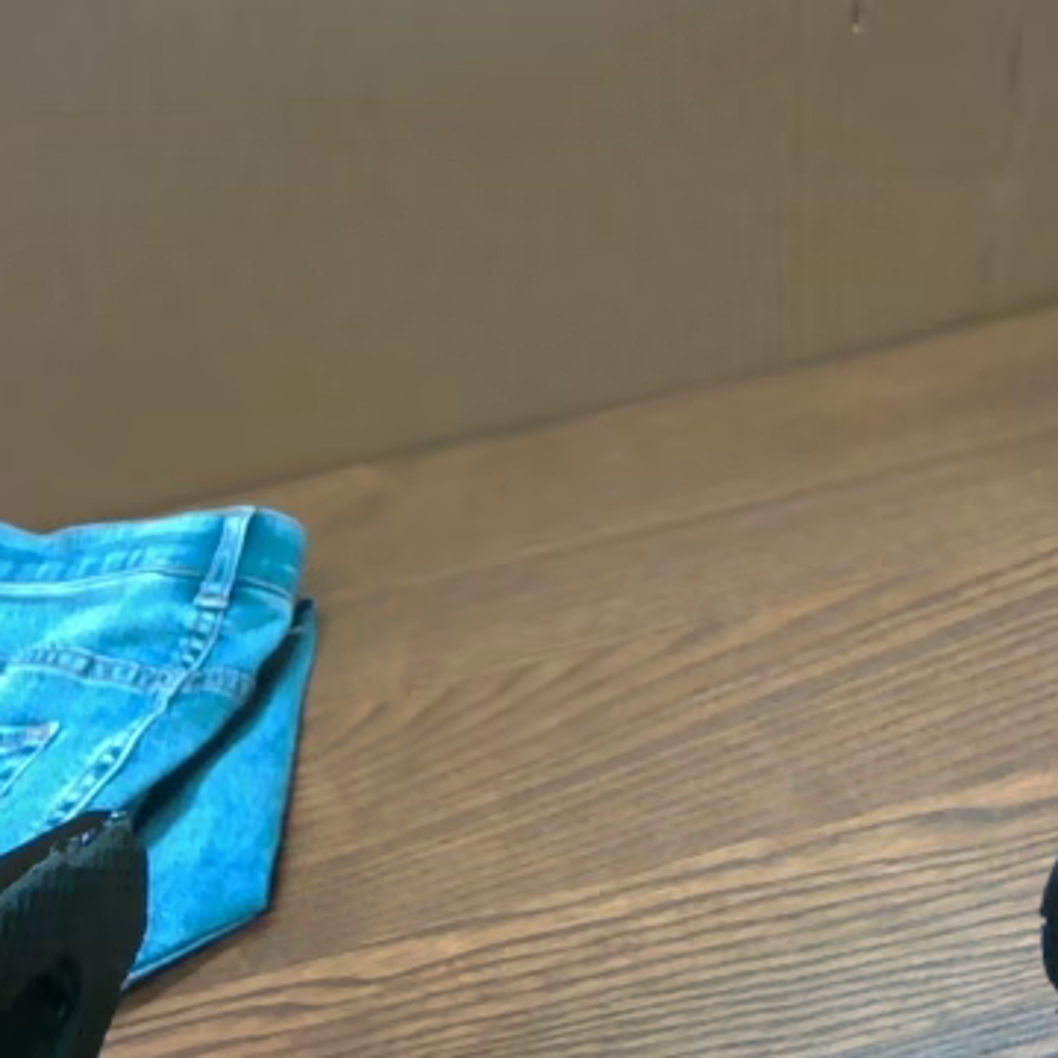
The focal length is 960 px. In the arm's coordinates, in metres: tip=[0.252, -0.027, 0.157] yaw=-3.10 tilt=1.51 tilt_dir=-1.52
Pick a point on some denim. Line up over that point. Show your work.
Denim: pixel (27, 677)
Going straight down, the gripper lands: below the image
Gap right in the image ≈ -0.253 m
Gap up in the image ≈ 0.232 m
Image right, in the arm's axes = (cos(yaw), sin(yaw)) = (cos(-3.10), sin(-3.10)) = (-0.999, -0.042)
Image up, in the arm's axes = (-sin(yaw), cos(yaw)) = (0.042, -0.999)
Move = gap right * image right + gap up * image up = -0.253 * (-0.999, -0.042) + 0.232 * (0.042, -0.999) = (0.262, -0.221) m
Goal = tip + move = (0.252, -0.027) + (0.262, -0.221) = (0.514, -0.248) m
Length of the move = sqrt(0.262^2 + (-0.221)^2) = 0.343 m
Lined up before the move (within 0.02 m)? 0.343 >= 0.02, so no
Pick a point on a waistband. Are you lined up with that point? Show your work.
Waistband: pixel (236, 545)
Going straight down, the gripper lands: below the image
Gap right in the image ≈ -0.176 m
Gap up in the image ≈ 0.285 m
Image right, in the arm's axes = (cos(yaw), sin(yaw)) = (cos(-3.10), sin(-3.10)) = (-0.999, -0.042)
Image up, in the arm's axes = (-sin(yaw), cos(yaw)) = (0.042, -0.999)
Move = gap right * image right + gap up * image up = -0.176 * (-0.999, -0.042) + 0.285 * (0.042, -0.999) = (0.188, -0.277) m
Goal = tip + move = (0.252, -0.027) + (0.188, -0.277) = (0.440, -0.304) m
Length of the move = sqrt(0.188^2 + (-0.277)^2) = 0.335 m
Lined up (within 0.02 m)? 0.335 >= 0.02, so no
